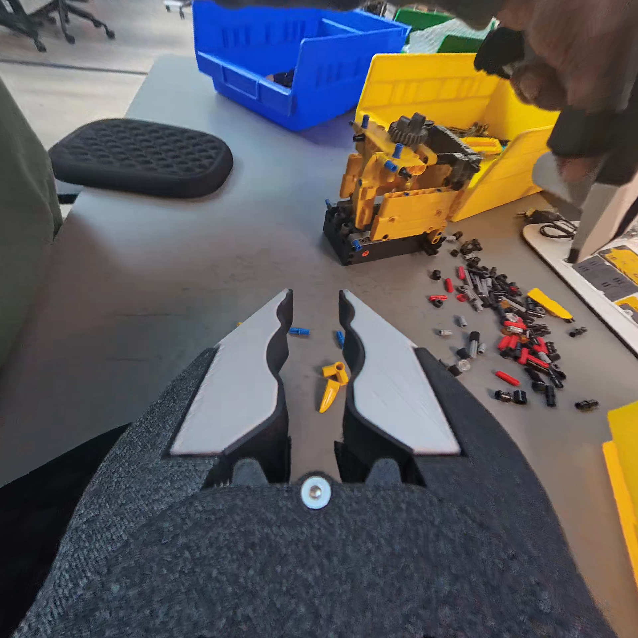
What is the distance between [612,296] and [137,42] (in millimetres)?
4155

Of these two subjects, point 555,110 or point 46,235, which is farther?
point 46,235

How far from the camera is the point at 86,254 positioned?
9.08 inches

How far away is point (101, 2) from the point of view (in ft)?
10.57

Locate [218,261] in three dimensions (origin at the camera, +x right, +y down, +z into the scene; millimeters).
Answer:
(-92, -53, 244)

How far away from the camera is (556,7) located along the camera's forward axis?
13.7 centimetres

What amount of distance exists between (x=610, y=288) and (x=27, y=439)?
487mm

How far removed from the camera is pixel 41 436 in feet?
0.50

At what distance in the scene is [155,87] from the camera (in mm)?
445

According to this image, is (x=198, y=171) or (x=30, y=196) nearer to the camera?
(x=30, y=196)

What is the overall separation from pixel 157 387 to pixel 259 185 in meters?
0.25

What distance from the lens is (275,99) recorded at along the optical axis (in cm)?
37.6

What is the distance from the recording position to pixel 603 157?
0.15 metres

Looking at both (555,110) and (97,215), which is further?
(97,215)

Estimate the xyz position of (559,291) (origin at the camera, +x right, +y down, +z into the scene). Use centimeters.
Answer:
(24.5, -2.8, 27.3)

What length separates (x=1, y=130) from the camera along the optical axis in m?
0.18

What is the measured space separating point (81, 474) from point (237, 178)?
1.026 feet

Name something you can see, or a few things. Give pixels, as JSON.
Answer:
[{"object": "blue bin", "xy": [293, 62]}]
